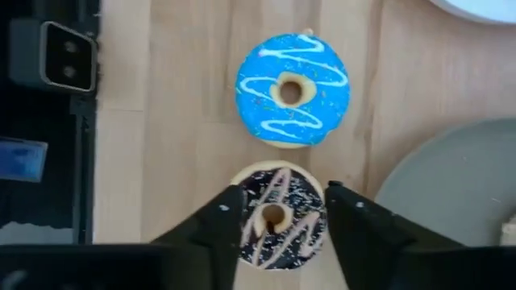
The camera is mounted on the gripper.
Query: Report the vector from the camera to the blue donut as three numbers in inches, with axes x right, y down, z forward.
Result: 1.0, -2.5, 7.2
